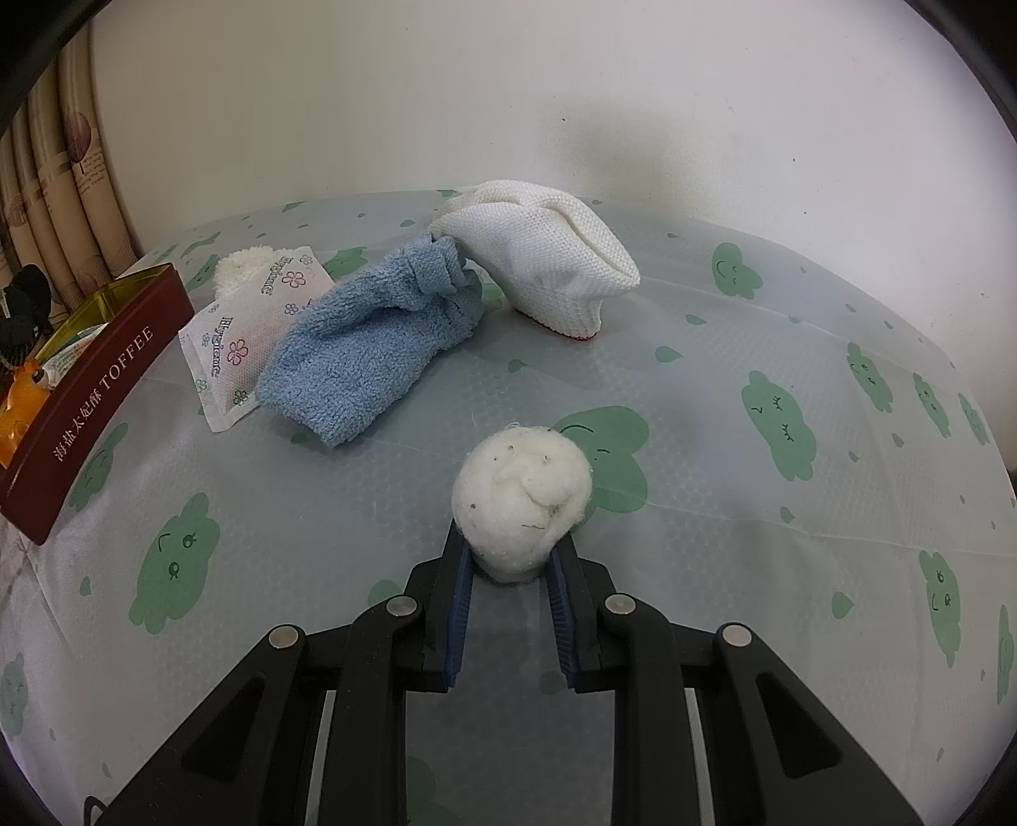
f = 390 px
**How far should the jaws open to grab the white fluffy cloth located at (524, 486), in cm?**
~3.3 cm

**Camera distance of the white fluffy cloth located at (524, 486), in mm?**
~96 mm

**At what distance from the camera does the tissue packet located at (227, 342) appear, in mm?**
~163 mm

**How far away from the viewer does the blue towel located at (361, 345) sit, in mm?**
~146 mm

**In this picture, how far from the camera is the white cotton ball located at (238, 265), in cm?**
~18.1 cm

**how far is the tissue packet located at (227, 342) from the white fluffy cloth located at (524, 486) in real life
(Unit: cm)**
~17.4 cm

